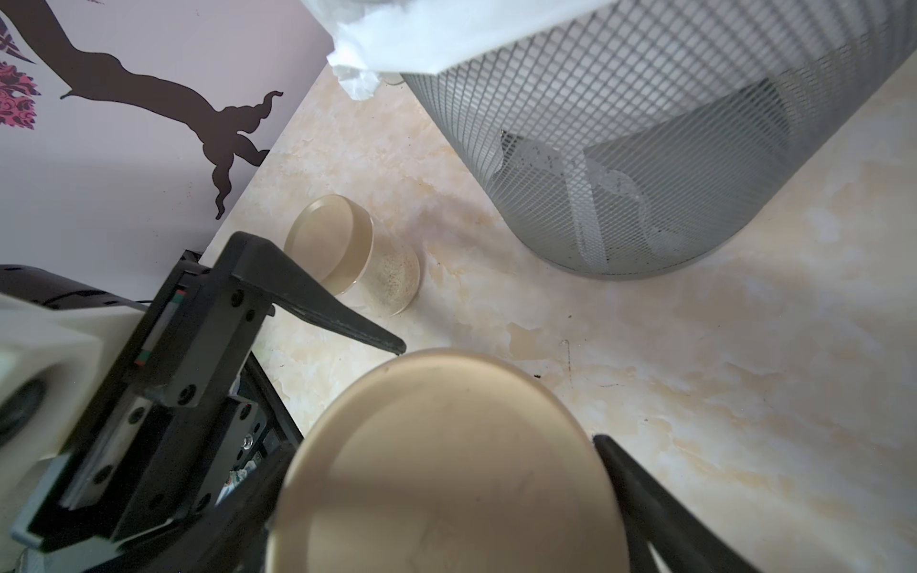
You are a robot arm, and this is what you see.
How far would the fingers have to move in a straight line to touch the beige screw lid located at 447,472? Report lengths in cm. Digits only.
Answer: 1.2
